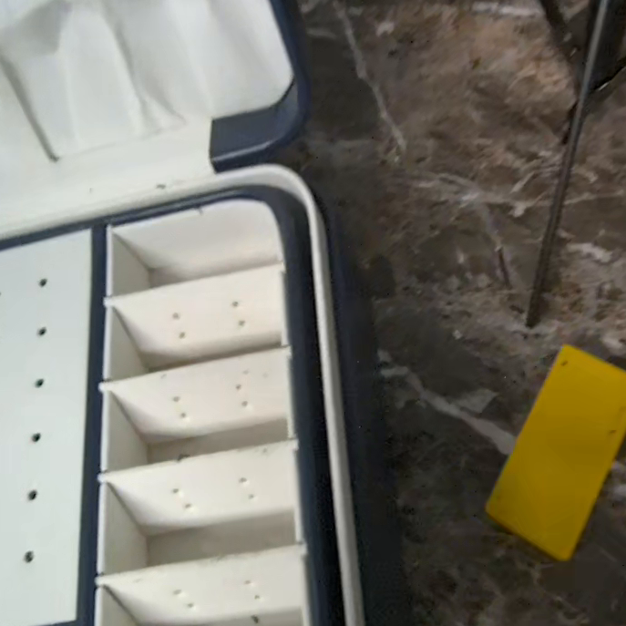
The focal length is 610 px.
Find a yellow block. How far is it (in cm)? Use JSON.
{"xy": [585, 405], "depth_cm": 19.6}
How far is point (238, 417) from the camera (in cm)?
16.4
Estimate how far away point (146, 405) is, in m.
0.16
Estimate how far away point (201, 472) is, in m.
0.15
